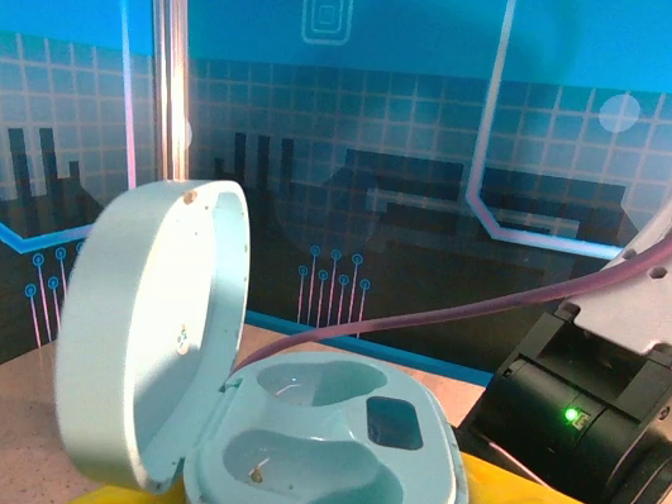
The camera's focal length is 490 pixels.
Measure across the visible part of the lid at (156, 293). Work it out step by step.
True size ≈ 3.9 cm
Edge pixels: (122, 486), (177, 183)
Size in the image = √((177 - 122)² + (486 - 183)²) = 308 px
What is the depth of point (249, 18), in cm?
73.8
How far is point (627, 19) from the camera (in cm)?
57.0
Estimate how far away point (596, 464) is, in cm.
18.8
